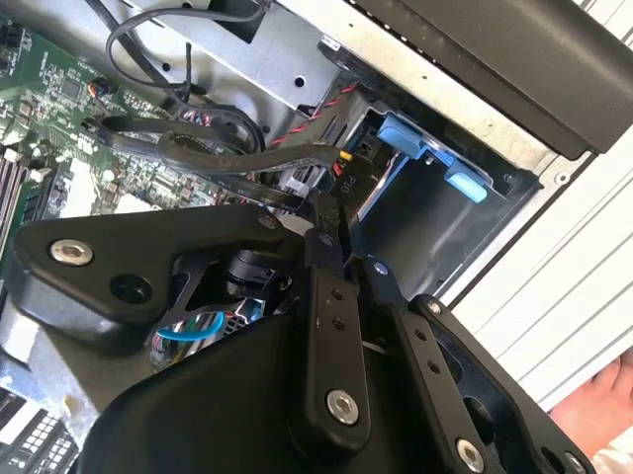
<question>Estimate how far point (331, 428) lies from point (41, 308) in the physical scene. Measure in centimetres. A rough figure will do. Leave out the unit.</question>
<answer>5</answer>
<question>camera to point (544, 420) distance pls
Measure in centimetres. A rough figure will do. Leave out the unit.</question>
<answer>9</answer>
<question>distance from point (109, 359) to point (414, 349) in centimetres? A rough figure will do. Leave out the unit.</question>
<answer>6</answer>
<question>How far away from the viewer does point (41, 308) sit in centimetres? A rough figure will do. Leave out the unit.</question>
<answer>6</answer>
